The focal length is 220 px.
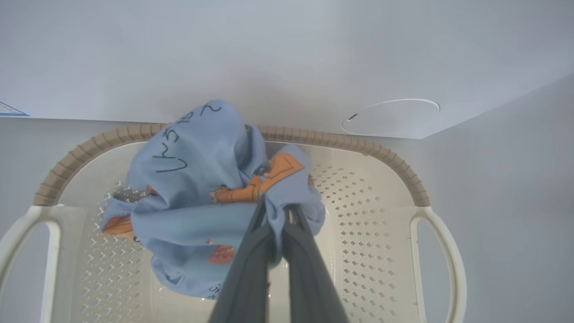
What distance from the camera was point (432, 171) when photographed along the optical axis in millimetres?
370

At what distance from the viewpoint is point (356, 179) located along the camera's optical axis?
0.242m

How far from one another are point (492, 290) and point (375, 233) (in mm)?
275

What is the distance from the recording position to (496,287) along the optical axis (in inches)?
13.54

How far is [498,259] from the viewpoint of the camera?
356mm

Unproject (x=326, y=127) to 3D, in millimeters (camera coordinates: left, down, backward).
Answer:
(-51, -44, -291)

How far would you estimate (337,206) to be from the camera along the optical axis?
30.3cm

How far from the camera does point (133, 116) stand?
271 mm

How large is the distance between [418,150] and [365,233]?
0.188 metres

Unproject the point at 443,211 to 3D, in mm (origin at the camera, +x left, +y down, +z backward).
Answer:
(-256, 82, -359)

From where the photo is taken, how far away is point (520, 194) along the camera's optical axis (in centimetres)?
39.3

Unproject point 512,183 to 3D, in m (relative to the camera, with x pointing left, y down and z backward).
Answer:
(-0.414, 0.040, -0.395)

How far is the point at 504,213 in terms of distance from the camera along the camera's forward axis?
0.378 metres

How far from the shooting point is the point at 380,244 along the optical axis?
257 millimetres

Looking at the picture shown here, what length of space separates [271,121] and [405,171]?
0.160m
